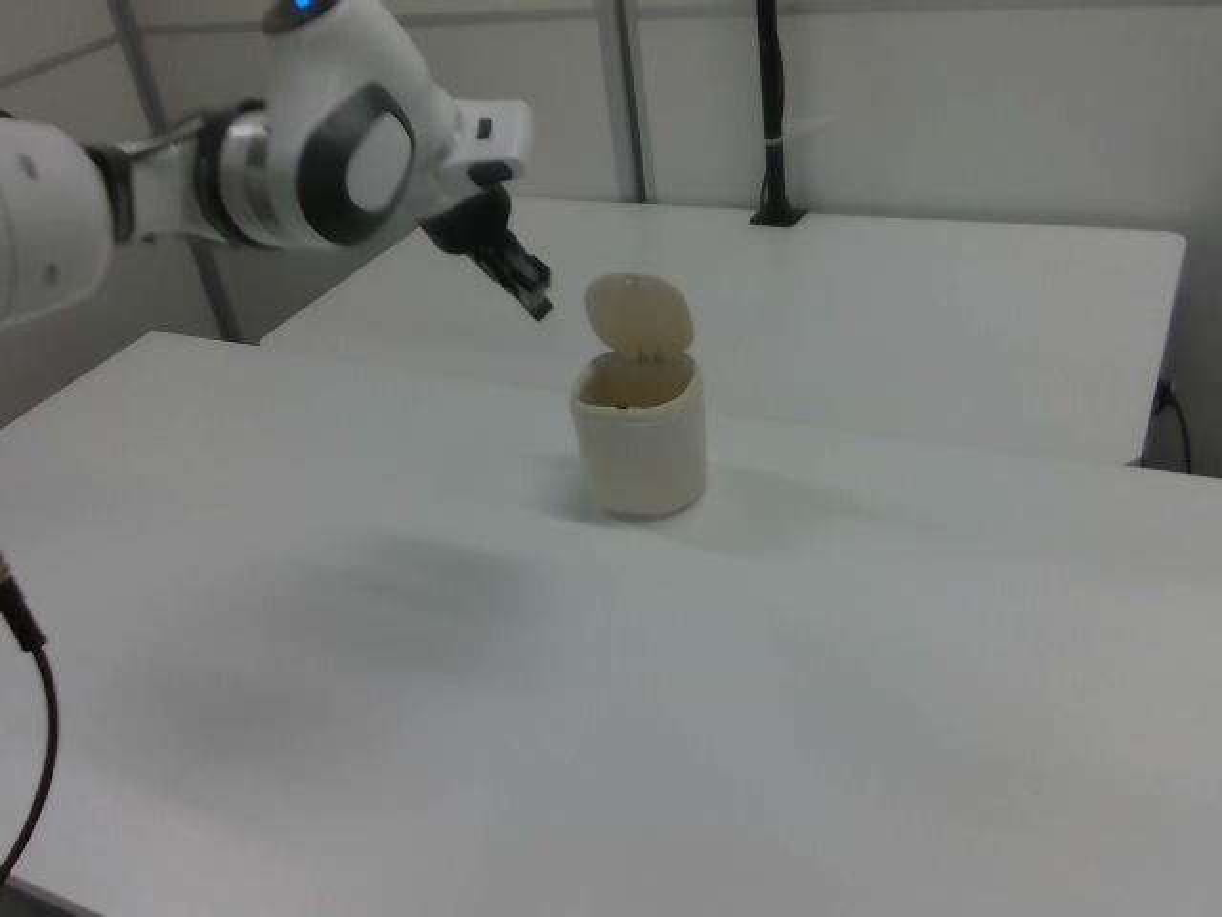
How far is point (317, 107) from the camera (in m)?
0.77
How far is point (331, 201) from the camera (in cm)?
76.7
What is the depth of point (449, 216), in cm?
90.7
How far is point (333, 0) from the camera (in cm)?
76.6
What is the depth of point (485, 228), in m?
0.93
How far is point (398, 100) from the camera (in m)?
0.81
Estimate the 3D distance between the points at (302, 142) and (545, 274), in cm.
25.5
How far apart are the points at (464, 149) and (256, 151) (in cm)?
15.8
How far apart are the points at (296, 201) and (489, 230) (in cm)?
20.0
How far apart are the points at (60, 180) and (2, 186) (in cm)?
3.1
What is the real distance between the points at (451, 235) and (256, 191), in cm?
18.4
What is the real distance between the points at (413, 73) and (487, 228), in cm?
14.6
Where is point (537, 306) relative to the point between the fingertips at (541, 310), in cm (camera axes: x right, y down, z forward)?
-0.2, 0.0, -2.6
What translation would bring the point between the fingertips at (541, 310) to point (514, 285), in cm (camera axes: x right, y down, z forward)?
-2.0, -1.4, -5.7
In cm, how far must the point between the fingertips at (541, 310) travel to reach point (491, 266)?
9.8
